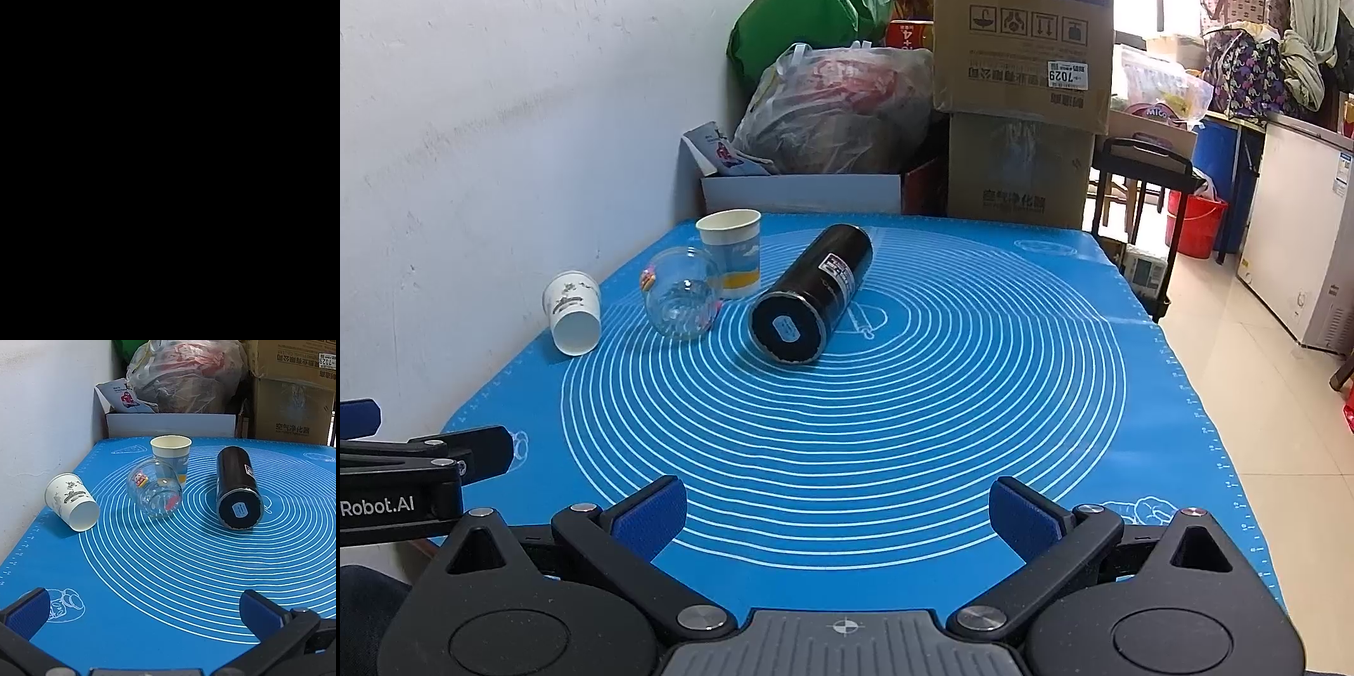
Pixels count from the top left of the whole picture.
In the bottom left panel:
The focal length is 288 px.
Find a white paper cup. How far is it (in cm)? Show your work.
Position in the image: (71, 500)
Opposite edges: (58, 516), (86, 488)
Size in pixels = sqrt((86 - 58)^2 + (516 - 488)^2) = 40 px
Physical size: about 5.7 cm
Distance = focal length * physical size / size in pixels = 288 * 5.7 / 40 = 41.0 cm
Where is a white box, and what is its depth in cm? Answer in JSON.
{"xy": [168, 425], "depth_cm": 74.7}
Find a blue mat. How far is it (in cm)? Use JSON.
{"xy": [183, 579], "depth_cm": 32.8}
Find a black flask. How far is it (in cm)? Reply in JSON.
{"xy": [237, 488], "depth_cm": 36.5}
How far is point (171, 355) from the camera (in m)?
0.731
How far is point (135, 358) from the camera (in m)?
0.805
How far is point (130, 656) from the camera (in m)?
0.248
